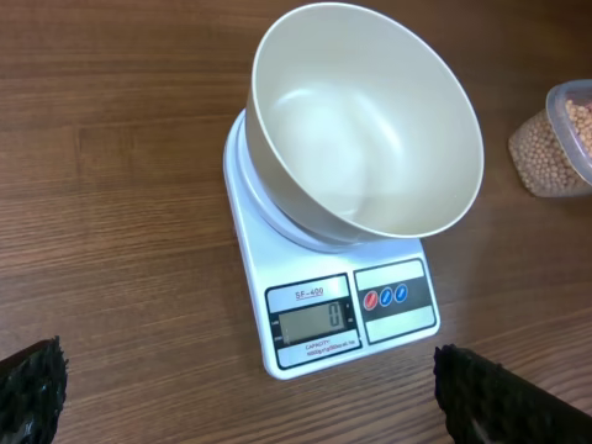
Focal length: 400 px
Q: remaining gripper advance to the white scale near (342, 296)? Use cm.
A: Roughly 16.6cm.
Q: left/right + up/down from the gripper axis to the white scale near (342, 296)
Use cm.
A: The gripper should go 6.0cm to the right and 10.3cm down.
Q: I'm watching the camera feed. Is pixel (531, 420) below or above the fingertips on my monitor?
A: In the photo, pixel (531, 420) is below the fingertips.
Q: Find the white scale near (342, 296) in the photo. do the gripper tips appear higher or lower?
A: In the photo, the gripper tips appear lower than the white scale near (342, 296).
